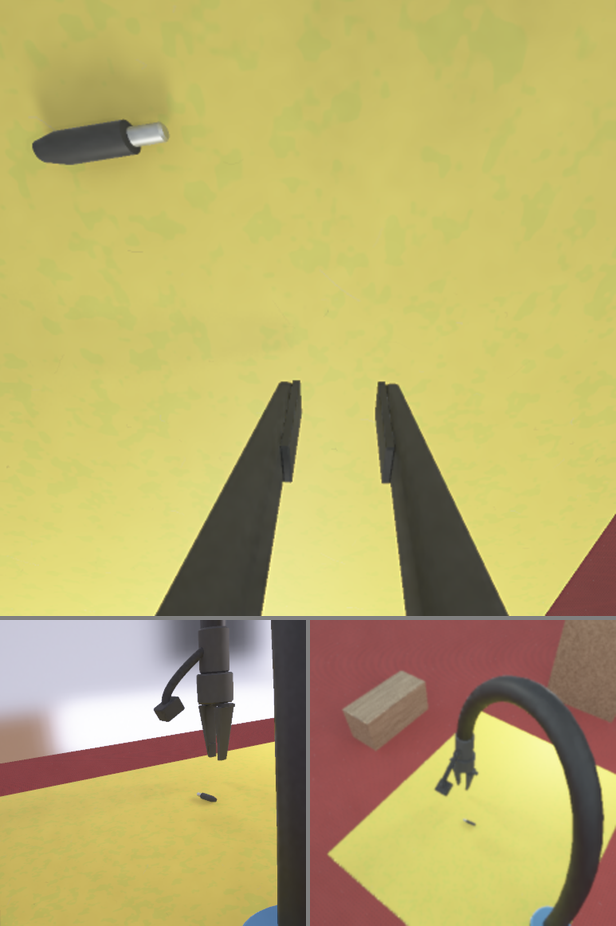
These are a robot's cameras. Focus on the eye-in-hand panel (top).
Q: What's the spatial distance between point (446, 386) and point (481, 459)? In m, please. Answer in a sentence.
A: From point (446, 386) to point (481, 459) it is 0.058 metres.
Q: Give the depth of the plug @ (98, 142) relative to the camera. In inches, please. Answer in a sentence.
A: Relative to the camera, the plug @ (98, 142) sits at a depth of 4.3 inches.
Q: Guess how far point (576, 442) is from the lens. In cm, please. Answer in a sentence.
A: In camera coordinates, point (576, 442) has a depth of 16.7 centimetres.
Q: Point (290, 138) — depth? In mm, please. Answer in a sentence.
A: Point (290, 138) appears at a camera distance of 111 millimetres.
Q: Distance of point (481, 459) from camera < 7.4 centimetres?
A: No.
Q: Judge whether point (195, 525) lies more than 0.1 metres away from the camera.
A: Yes.
